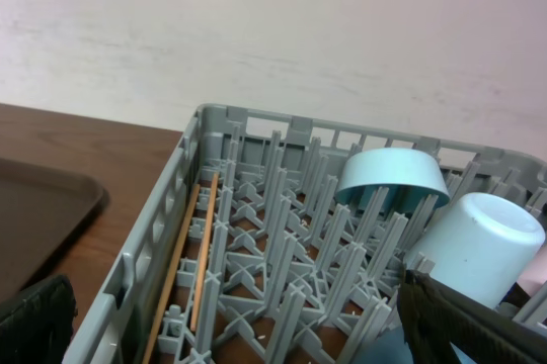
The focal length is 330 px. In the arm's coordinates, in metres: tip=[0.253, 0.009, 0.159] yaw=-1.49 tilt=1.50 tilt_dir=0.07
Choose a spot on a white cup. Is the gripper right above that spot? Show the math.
White cup: at (480, 244)
Going straight down, the gripper lands: below the image
Gap right in the image ≈ 0.193 m
Gap up in the image ≈ 0.124 m
Image right, in the arm's axes = (cos(yaw), sin(yaw)) = (cos(-1.49), sin(-1.49)) = (0.081, -0.997)
Image up, in the arm's axes = (-sin(yaw), cos(yaw)) = (0.997, 0.081)
Move = gap right · image right + gap up · image up = 0.193 · (0.081, -0.997) + 0.124 · (0.997, 0.081) = (0.139, -0.182) m
New position = tip + move = (0.253, 0.009) + (0.139, -0.182) = (0.392, -0.173) m
Distance to move = √(0.139² + (-0.182)²) = 0.229 m
Lined up (within 0.02 m)? 0.229 ≥ 0.02, so no
